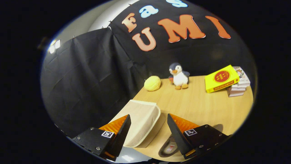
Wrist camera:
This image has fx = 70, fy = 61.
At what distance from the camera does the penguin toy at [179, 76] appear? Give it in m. about 0.53 metres
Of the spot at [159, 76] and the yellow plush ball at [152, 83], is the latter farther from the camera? nope
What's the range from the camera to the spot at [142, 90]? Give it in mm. about 820 millimetres
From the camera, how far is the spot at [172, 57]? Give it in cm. about 69 centimetres
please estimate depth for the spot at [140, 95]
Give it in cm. about 75 centimetres
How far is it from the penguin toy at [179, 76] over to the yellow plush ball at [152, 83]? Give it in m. about 0.25 metres
